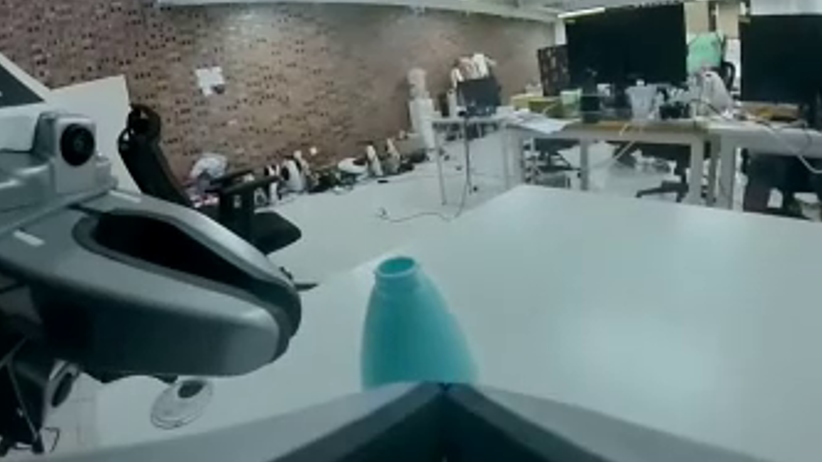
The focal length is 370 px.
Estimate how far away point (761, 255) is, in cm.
40.7
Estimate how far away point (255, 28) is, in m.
4.180
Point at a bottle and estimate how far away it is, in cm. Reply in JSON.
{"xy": [415, 324], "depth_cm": 19.2}
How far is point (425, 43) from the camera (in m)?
6.165
